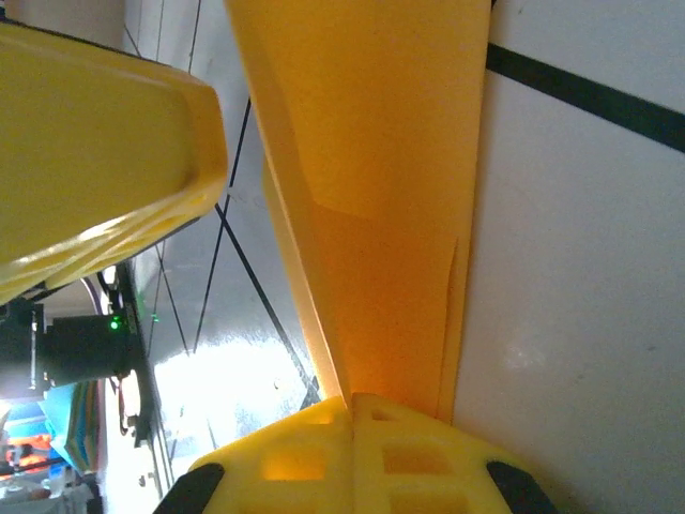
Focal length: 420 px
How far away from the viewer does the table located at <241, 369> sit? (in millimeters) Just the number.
179
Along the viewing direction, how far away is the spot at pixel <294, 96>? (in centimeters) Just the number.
12.4
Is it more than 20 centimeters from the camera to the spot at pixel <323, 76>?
no
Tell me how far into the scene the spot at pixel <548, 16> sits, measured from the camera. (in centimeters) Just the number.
6.6
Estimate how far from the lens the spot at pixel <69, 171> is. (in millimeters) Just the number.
56
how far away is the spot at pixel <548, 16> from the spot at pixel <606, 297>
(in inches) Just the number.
1.8
